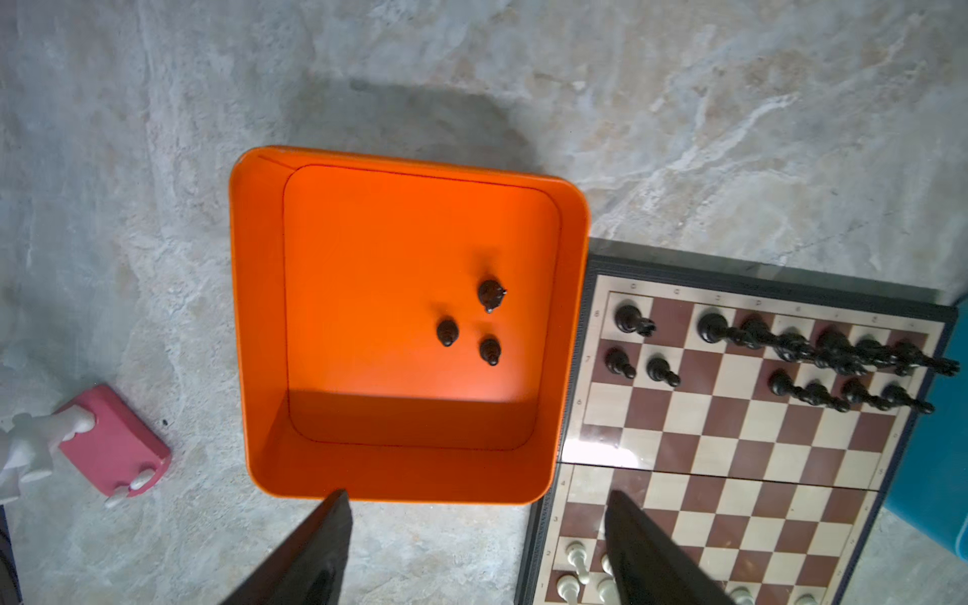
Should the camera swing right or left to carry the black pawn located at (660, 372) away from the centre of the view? left
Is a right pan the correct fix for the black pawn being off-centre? yes
